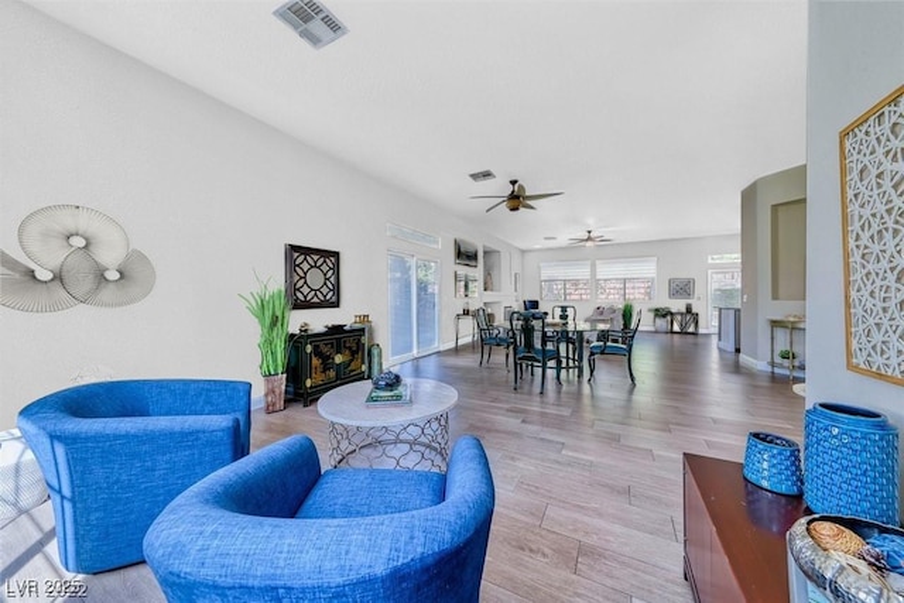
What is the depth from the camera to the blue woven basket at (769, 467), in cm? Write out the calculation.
Opposite edges: (773, 433), (773, 493)
Real size parallel to the image plane: about 19.1 cm
Size in pixels = 493 - 433 = 60 px
Focal length: about 330 px
Distance = focal length * real size / size in pixels = 330 * 19.1 / 60 = 105.1 cm
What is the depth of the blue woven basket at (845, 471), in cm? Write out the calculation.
Opposite edges: (851, 405), (851, 516)
Real size parallel to the image plane: about 28.2 cm
Size in pixels = 516 - 405 = 111 px
Distance = focal length * real size / size in pixels = 330 * 28.2 / 111 = 83.8 cm
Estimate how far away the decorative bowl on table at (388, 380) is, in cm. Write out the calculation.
Opposite edges: (372, 380), (401, 380)
Real size parallel to the image plane: about 19.8 cm
Size in pixels = 401 - 372 = 29 px
Distance = focal length * real size / size in pixels = 330 * 19.8 / 29 = 225.3 cm
